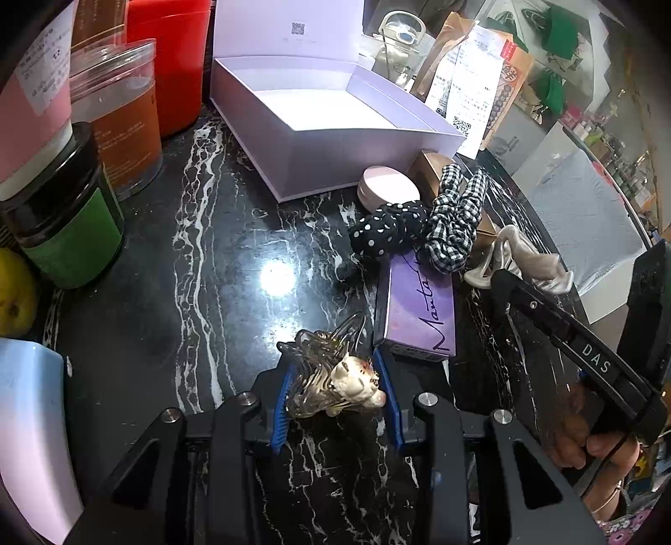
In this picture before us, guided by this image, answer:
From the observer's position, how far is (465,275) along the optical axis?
18.5 centimetres

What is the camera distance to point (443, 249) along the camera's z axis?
146mm

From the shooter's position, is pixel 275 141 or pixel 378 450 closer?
pixel 378 450

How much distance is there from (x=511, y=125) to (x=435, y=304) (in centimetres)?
249.4

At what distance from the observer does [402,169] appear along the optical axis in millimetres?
227

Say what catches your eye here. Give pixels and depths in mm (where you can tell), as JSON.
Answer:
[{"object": "checked scrunchie", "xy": [458, 218], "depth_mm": 147}, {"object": "black marble counter", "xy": [188, 259], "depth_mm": 137}, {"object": "amber clear canister", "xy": [122, 118]}, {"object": "receipt", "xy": [474, 84], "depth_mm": 265}, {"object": "open lilac box", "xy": [318, 126]}, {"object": "green-labelled jar", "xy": [71, 221]}]

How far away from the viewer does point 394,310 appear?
0.458ft

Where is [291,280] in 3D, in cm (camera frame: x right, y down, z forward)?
(-2.5, -0.2, 15.1)

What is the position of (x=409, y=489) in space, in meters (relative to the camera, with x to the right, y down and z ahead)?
(0.042, 0.116, 0.106)

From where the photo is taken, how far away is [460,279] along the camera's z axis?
193mm

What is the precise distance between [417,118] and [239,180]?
0.806 feet

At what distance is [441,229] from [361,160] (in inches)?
3.42

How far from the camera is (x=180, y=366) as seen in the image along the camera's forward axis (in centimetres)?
10.8

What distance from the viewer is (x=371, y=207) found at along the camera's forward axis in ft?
0.616

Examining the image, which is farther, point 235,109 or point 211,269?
point 235,109

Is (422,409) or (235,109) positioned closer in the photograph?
(422,409)

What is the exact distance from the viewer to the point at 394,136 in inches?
7.07

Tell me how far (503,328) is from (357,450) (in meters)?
0.158
